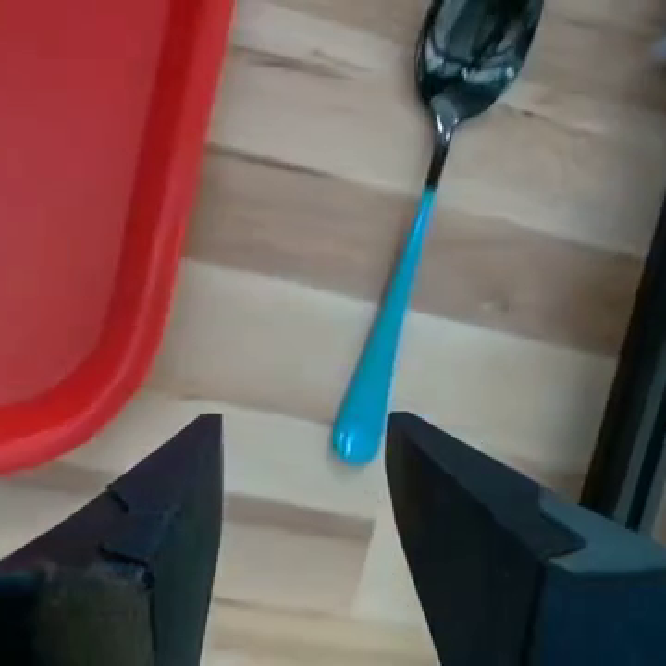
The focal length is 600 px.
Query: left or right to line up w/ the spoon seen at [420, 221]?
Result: right
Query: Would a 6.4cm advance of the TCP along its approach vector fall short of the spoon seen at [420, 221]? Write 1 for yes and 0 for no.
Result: 1
